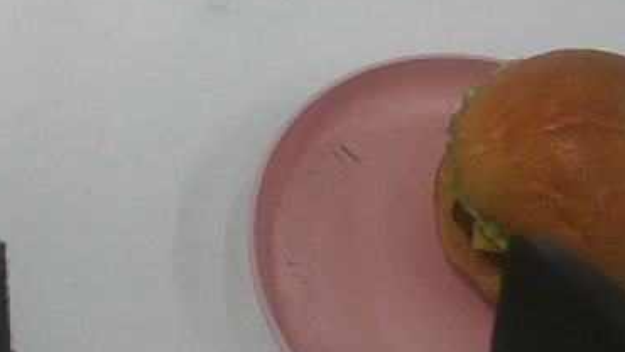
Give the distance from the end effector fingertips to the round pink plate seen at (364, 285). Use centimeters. 27.8 centimeters
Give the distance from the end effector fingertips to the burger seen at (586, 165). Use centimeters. 22.8 centimeters
